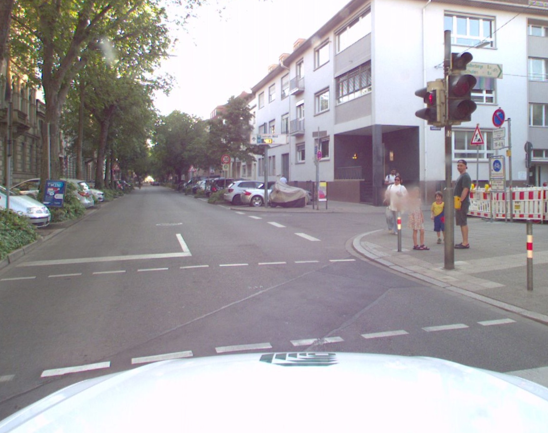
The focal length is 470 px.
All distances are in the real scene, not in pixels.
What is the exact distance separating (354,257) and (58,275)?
202 inches

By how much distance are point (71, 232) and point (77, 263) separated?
574 cm

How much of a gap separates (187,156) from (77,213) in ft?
116

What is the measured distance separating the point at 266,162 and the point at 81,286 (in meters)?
38.5

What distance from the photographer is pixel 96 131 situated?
41563 millimetres

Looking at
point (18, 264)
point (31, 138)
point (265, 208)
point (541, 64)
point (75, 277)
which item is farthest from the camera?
point (31, 138)

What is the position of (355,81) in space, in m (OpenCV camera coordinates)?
(4.61, -7.44, 25.22)

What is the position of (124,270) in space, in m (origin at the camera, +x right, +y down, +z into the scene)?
(-2.45, 0.86, 7.90)

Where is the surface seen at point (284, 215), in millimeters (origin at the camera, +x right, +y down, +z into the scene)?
(445, -76, 17958)

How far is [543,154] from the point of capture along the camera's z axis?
2703 cm

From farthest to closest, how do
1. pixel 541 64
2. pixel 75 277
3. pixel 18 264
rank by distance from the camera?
pixel 541 64 > pixel 18 264 > pixel 75 277

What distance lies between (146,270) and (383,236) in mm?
6039

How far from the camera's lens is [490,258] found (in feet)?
27.2

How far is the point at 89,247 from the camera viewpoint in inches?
423

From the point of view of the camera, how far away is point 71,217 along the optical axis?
53.4 feet

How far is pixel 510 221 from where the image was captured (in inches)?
568

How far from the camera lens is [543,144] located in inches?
1011

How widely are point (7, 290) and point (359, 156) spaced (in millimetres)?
23906

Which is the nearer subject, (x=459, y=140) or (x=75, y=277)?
(x=75, y=277)

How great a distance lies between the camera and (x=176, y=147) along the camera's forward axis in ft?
207

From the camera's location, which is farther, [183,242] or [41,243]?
[41,243]

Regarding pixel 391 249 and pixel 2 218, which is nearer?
pixel 391 249

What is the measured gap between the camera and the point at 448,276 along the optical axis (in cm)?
721
